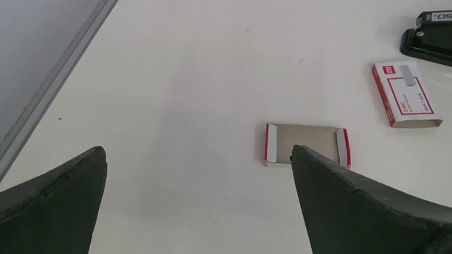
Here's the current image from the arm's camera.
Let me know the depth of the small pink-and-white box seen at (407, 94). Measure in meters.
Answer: ~0.283m
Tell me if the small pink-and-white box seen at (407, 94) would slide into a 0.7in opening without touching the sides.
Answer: no
